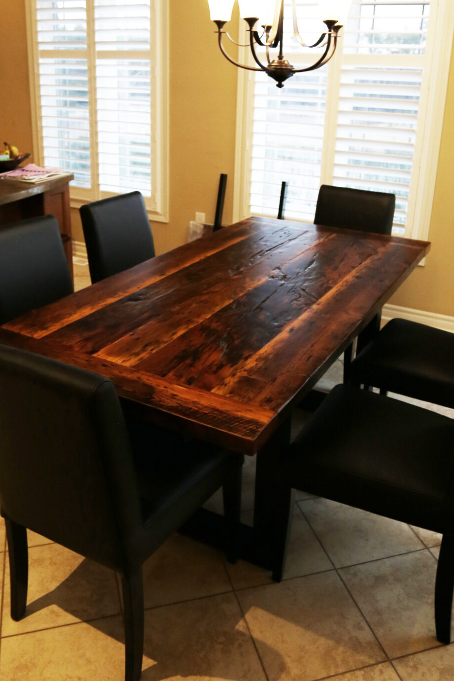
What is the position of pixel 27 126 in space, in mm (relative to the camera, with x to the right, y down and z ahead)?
(-1584, -1705, 4668)

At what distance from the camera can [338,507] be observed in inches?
91.7

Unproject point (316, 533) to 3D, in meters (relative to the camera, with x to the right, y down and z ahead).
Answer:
(0.31, 0.65, 2.19)

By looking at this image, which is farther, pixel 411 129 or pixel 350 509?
pixel 411 129

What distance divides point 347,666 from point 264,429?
799mm

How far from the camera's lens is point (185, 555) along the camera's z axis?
2061 mm

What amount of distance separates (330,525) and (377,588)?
0.98 feet

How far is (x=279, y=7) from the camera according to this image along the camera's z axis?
1909 mm

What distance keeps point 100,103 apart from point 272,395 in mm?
3492

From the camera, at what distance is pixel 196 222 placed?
418cm

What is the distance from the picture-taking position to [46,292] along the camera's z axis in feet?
7.31

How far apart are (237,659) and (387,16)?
10.2 feet

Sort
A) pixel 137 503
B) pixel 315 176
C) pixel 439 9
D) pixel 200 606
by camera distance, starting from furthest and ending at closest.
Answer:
pixel 315 176 > pixel 439 9 > pixel 200 606 > pixel 137 503

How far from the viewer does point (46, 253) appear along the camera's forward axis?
2.22 metres

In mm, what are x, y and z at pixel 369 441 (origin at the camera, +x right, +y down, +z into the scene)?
(402, 275, 1764)

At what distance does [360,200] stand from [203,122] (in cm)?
141

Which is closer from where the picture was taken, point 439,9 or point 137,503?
point 137,503

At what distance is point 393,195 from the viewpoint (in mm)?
2944

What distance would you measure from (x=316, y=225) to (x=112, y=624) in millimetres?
1984

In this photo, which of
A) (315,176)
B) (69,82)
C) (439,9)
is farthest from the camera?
(69,82)

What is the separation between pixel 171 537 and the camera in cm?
204

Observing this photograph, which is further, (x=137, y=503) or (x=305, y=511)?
(x=305, y=511)

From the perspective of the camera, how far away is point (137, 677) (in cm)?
162
